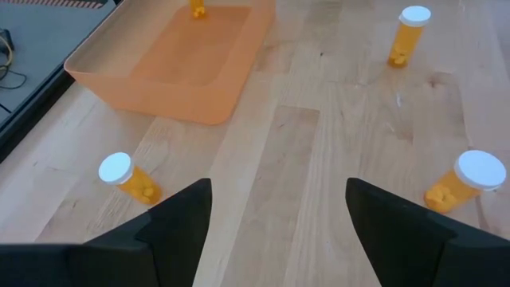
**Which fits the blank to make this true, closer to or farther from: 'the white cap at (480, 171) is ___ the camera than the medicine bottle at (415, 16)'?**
closer to

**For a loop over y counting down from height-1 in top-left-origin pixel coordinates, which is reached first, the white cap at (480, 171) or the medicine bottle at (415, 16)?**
the white cap

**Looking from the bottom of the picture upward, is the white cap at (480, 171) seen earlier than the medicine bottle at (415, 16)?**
yes

